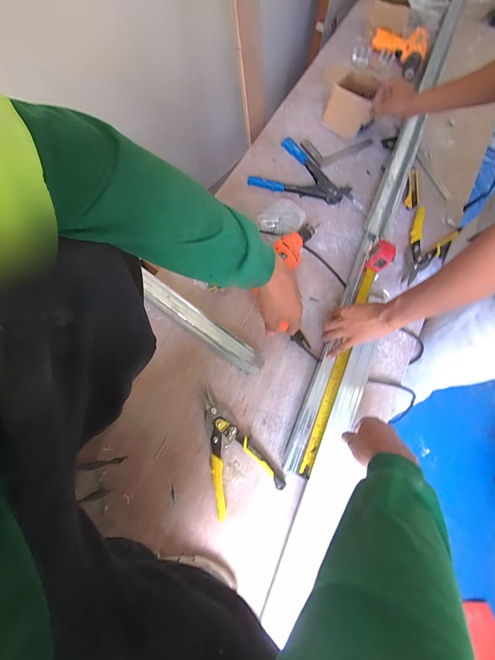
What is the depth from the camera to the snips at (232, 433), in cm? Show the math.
Edges: (205, 387), (224, 519)
Real size across the view ≈ 26.2 cm
Apparent size = sqrt((224 - 205)^2 + (519 - 387)^2) = 133 px
Focal length ≈ 300 px
Depth = focal length * real size / apparent size = 300 * 26.2 / 133 = 59.1 cm
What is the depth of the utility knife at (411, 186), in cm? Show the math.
Edges: (417, 168), (408, 210)
Real size across the view ≈ 11.3 cm
Apparent size = sqrt((417 - 408)^2 + (210 - 168)^2) = 43 px
Depth = focal length * real size / apparent size = 300 * 11.3 / 43 = 78.8 cm
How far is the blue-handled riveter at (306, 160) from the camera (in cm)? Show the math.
Edges: (246, 180), (361, 206)
Real size across the view ≈ 31.8 cm
Apparent size = sqrt((361 - 246)^2 + (206 - 180)^2) = 118 px
Depth = focal length * real size / apparent size = 300 * 31.8 / 118 = 80.8 cm
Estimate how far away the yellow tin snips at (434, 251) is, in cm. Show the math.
Edges: (420, 205), (407, 285)
Real size across the view ≈ 20.1 cm
Apparent size = sqrt((420 - 407)^2 + (285 - 205)^2) = 81 px
Depth = focal length * real size / apparent size = 300 * 20.1 / 81 = 74.4 cm
